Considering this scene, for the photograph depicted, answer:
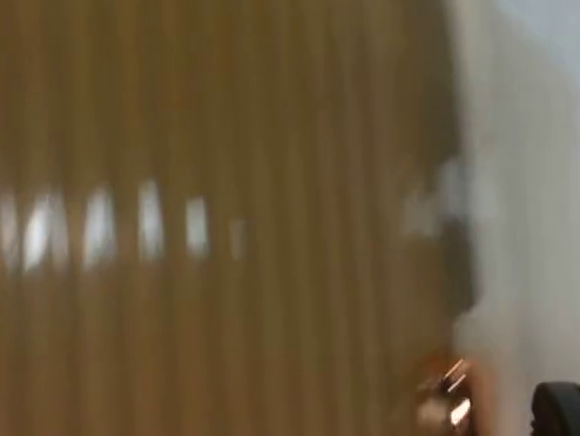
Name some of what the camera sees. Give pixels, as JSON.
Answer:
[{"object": "ribbed amber lid", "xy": [174, 234]}]

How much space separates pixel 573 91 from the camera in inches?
11.38

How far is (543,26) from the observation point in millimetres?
299

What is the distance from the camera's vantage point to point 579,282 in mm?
281

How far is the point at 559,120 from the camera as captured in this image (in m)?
0.292

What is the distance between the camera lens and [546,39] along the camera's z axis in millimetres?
298

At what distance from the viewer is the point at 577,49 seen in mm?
290

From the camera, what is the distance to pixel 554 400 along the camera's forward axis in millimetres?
132
